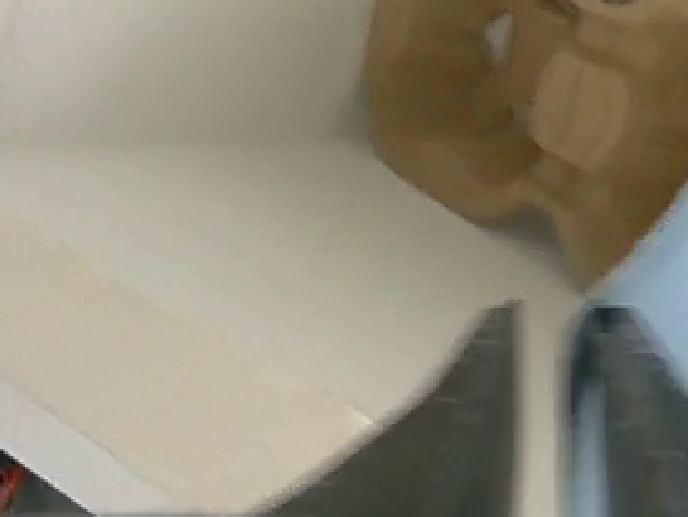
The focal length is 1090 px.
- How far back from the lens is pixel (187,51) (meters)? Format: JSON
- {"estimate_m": 0.350}
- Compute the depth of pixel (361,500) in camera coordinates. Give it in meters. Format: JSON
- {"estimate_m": 0.085}
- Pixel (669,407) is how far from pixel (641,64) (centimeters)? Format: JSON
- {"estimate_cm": 24.9}
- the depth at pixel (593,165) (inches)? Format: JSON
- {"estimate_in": 13.7}
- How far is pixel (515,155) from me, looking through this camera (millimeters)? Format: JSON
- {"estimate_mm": 384}
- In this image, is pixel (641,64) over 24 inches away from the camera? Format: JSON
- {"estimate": false}
